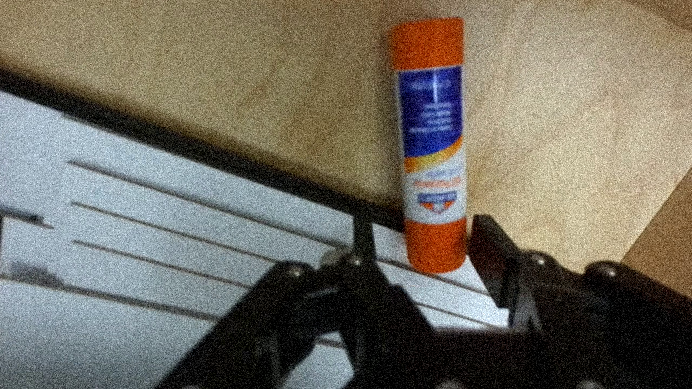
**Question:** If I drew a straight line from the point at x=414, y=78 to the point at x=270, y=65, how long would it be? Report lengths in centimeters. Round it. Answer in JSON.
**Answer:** {"estimate_cm": 6}

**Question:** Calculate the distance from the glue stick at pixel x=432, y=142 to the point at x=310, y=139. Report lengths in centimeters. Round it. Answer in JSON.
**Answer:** {"estimate_cm": 5}

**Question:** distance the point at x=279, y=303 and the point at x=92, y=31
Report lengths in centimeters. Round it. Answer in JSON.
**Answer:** {"estimate_cm": 13}

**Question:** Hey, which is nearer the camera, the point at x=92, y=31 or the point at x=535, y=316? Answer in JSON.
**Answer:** {"estimate": "point at x=535, y=316"}

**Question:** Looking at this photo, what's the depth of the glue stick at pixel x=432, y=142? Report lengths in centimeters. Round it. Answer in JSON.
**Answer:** {"estimate_cm": 15}

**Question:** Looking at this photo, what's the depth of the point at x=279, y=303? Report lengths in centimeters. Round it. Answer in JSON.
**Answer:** {"estimate_cm": 10}

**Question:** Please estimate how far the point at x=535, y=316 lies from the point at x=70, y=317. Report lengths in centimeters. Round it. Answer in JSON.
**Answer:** {"estimate_cm": 19}

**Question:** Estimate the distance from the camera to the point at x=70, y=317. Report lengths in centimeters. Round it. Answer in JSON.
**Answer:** {"estimate_cm": 18}

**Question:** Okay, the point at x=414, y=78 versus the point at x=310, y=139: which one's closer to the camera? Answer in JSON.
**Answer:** {"estimate": "point at x=414, y=78"}

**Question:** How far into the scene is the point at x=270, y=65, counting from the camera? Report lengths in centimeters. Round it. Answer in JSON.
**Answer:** {"estimate_cm": 16}

